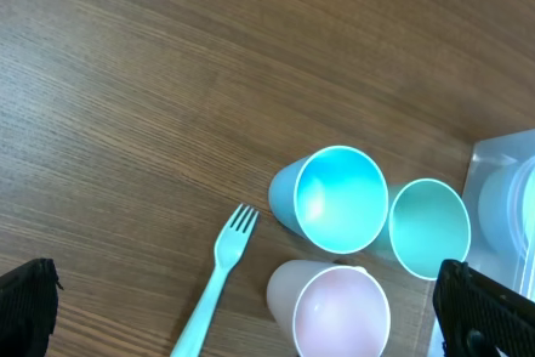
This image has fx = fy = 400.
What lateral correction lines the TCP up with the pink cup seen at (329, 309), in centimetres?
6.1 right
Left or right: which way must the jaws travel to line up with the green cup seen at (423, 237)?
right
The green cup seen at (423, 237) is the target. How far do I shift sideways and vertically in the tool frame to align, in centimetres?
15.0 right, 15.0 down
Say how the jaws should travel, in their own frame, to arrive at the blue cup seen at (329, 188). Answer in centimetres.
7.2 right, 12.2 down, 22.6 forward
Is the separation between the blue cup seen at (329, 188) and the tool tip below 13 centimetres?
Nope
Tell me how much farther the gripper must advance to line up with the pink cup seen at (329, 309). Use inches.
5.4
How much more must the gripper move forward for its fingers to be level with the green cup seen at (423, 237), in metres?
0.194
